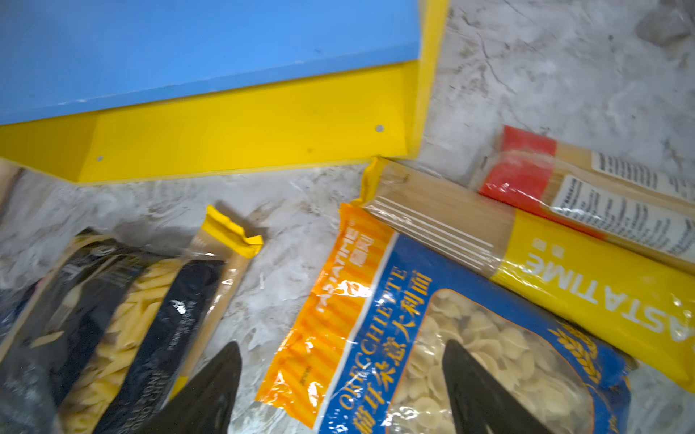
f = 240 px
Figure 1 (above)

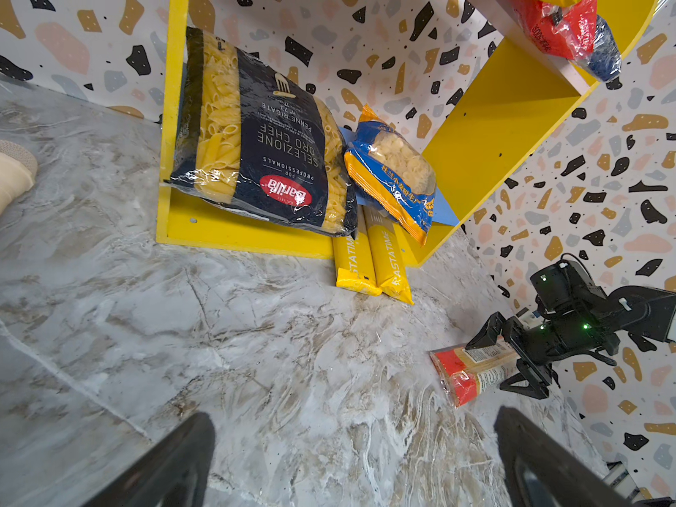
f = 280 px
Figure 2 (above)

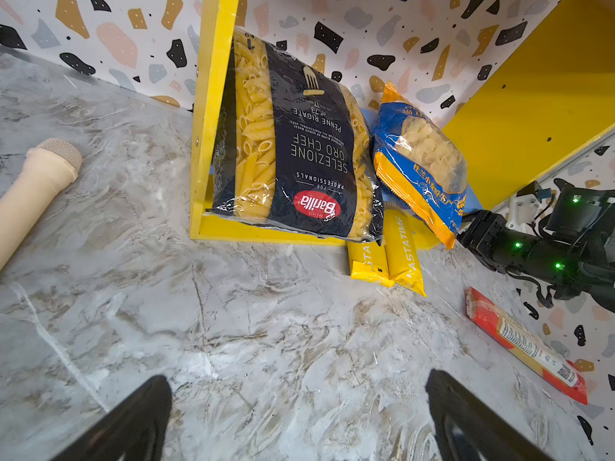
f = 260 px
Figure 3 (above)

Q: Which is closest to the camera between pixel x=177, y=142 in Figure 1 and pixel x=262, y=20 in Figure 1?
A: Pixel x=262, y=20 in Figure 1
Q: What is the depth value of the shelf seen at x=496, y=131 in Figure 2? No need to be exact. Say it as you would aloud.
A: Twenty inches
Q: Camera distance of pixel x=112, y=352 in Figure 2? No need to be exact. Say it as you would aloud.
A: Twelve inches
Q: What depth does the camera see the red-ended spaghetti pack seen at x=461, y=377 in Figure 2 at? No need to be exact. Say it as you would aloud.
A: Nineteen inches
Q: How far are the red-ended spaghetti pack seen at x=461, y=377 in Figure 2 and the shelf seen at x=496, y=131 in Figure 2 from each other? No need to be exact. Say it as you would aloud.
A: Seventeen inches
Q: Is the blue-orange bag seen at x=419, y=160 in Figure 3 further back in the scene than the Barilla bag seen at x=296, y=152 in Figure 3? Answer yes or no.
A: Yes
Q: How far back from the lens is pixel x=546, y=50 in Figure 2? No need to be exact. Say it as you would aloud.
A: Ten inches
